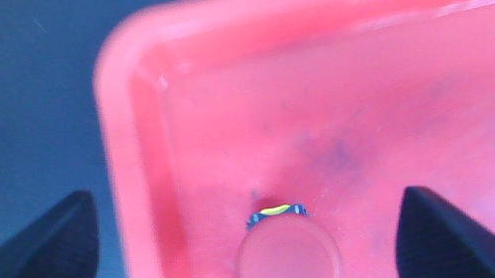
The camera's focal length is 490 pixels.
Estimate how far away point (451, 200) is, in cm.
25.9
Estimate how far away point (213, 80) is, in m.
0.276
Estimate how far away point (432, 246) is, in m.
0.091
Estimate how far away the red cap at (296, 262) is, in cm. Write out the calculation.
Real span: about 3.8 cm
Edge pixels: (238, 271), (339, 257)
Span in the image = sqrt((339 - 238)^2 + (271 - 257)^2) = 102 px
Distance = focal length * real span / span in the image = 490 * 3.8 / 102 = 18.3 cm
